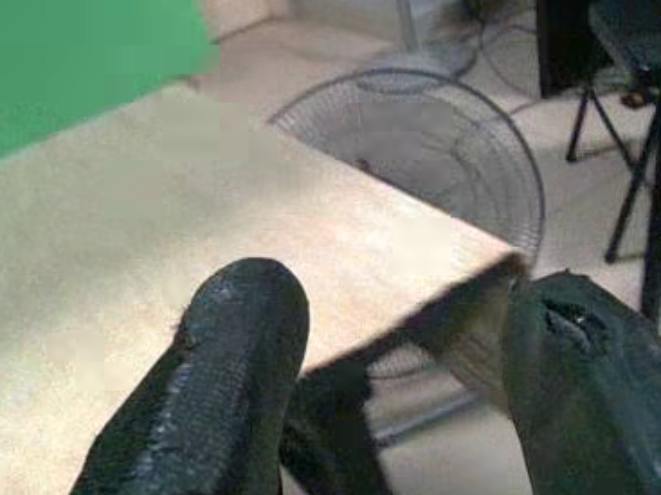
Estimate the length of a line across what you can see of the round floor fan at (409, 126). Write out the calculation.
Actual size ≈ 32.6 cm
Edges: (326, 82), (542, 197)
Size in pixels = √((542 − 326)² + (197 − 82)²) = 245 px
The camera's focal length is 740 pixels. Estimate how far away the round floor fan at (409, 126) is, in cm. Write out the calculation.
Depth = focal length × actual size / size in pixels = 740 × 32.6 / 245 = 98.5 cm
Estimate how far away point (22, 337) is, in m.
0.325
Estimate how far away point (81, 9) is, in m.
0.491
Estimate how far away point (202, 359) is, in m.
0.072
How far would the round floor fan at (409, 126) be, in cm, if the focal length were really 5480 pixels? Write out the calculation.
Depth = focal length × actual size / size in pixels = 5480 × 32.6 / 245 = 729.2 cm
